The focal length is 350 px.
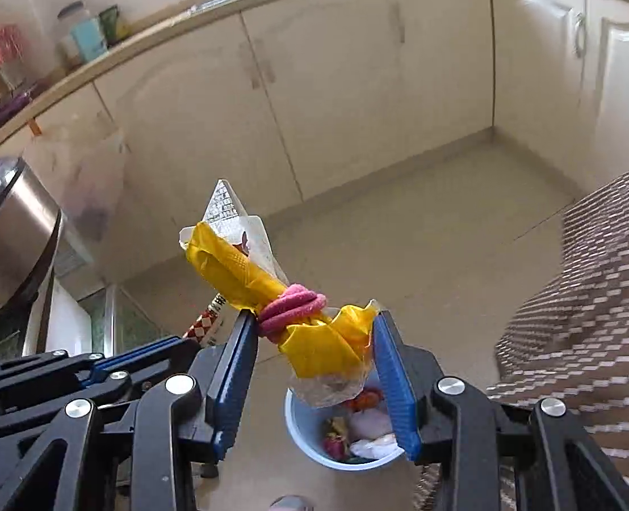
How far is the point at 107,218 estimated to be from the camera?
870 millimetres

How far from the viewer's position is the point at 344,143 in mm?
1110

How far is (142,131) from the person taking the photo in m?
0.852

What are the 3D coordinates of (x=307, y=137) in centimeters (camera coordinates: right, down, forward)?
(-2.2, -36.5, 104.6)

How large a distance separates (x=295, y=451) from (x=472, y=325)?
54.7 centimetres

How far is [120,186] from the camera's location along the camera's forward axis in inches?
34.60

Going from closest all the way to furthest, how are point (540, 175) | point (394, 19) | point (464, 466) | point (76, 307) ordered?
point (464, 466), point (76, 307), point (394, 19), point (540, 175)

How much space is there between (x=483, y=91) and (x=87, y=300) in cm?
147.5

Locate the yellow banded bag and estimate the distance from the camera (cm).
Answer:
[309, 334], 11.6 cm

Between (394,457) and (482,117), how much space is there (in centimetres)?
126.9

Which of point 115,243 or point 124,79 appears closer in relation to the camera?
point 124,79

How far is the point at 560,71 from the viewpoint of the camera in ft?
2.574

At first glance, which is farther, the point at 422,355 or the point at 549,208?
the point at 549,208

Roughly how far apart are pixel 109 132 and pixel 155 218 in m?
0.335

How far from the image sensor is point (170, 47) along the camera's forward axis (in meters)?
0.729

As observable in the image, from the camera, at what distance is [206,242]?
12.2 centimetres

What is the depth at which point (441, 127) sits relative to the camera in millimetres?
1189

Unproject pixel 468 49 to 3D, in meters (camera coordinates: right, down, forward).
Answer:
(0.546, -0.715, 0.989)
